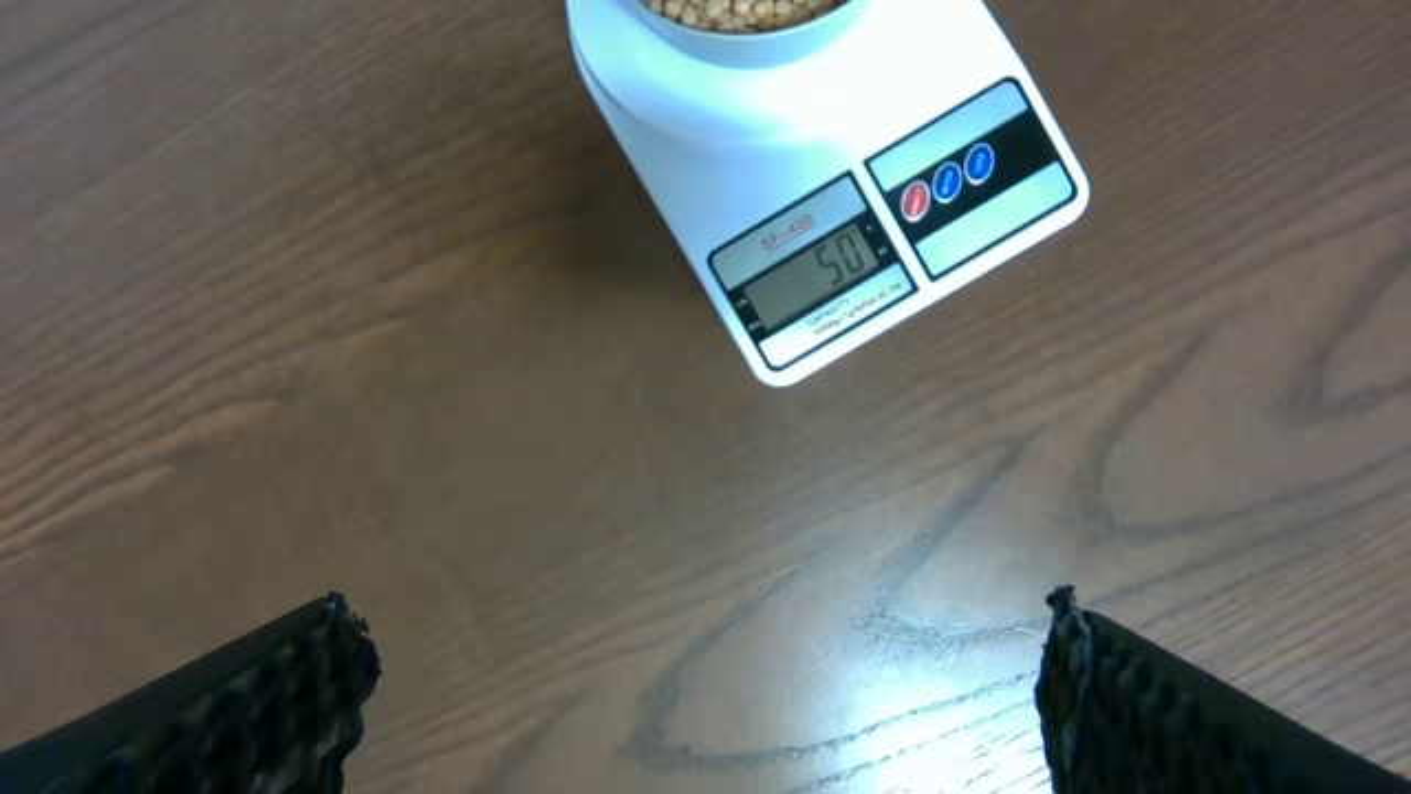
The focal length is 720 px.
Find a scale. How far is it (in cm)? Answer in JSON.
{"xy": [845, 144], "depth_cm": 28.2}
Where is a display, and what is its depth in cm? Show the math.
Position in the image: (834, 263)
Edge pixels: (754, 309), (866, 244)
Apparent size = sqrt((866 - 754)^2 + (309 - 244)^2) = 129 px
Physical size: about 5.1 cm
Depth = focal length * physical size / apparent size = 720 * 5.1 / 129 = 28.5 cm
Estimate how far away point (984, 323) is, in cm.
29.5
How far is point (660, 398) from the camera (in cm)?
30.7
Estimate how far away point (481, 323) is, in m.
0.32
